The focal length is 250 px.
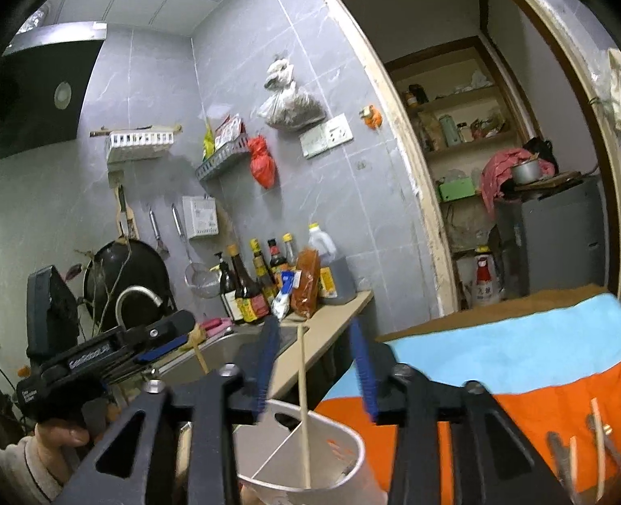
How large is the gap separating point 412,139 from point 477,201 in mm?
1356

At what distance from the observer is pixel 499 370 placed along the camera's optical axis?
0.232m

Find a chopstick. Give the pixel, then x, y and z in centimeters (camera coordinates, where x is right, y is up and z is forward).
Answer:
(303, 408), at (-0.5, -11.6, 16.0)

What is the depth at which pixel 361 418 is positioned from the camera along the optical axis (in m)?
0.263

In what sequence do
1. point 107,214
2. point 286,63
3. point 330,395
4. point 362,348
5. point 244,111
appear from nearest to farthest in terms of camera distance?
point 362,348 → point 330,395 → point 107,214 → point 286,63 → point 244,111

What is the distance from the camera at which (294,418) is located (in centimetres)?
18.7

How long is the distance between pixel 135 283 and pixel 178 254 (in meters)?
0.228

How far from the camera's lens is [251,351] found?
8.6cm

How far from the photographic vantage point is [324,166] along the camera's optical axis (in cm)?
75.2

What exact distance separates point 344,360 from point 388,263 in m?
0.384

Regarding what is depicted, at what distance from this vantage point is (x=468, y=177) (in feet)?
4.659

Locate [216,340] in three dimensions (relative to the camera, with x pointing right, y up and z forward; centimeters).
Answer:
(-31.3, -28.9, 75.1)

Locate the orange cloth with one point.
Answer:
(520, 425)

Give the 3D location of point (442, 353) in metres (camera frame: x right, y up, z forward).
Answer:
(0.200, -0.152, 0.319)

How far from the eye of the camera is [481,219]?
1.566 meters

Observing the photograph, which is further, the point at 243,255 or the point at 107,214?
the point at 243,255

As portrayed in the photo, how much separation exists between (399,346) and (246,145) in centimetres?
81.5

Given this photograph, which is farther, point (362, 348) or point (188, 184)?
point (188, 184)

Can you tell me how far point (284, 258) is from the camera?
89.2cm
